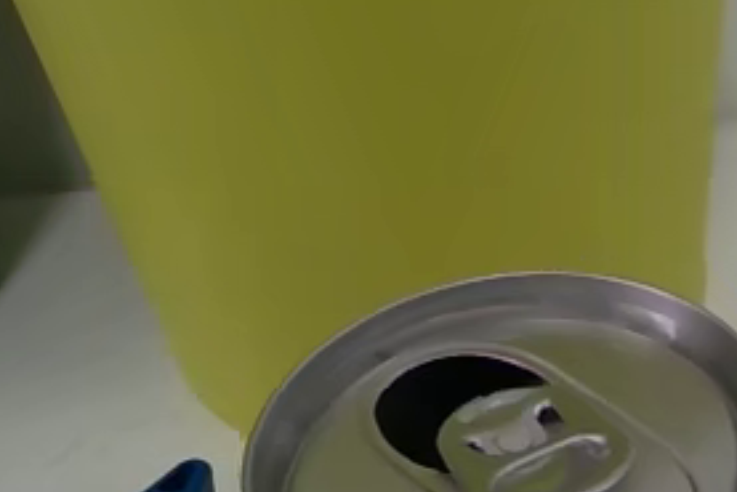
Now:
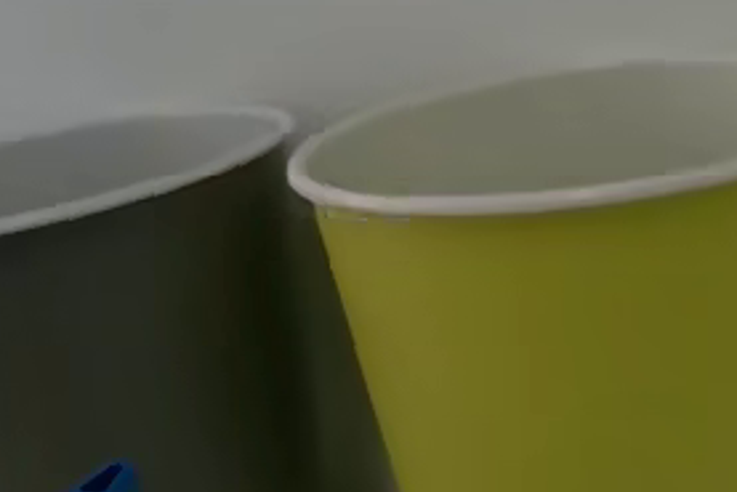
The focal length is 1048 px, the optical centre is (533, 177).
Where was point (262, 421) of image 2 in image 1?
out of view
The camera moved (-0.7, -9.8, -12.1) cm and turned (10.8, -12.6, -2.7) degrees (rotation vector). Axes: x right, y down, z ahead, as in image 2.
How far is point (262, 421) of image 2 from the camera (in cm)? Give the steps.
In image 1: out of view, so can't triangulate
Depth ≈ 41.9 cm
